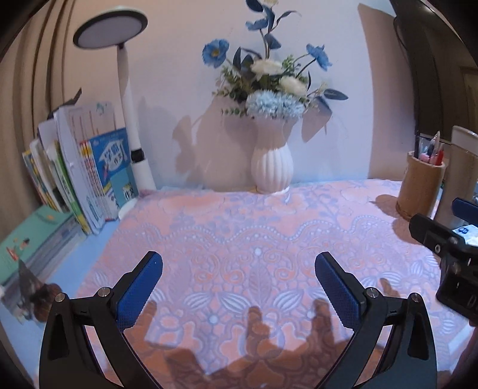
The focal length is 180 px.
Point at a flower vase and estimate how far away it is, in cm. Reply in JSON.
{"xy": [271, 164], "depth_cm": 35.5}
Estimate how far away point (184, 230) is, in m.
0.30
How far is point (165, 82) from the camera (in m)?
0.36
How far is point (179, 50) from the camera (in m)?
0.32
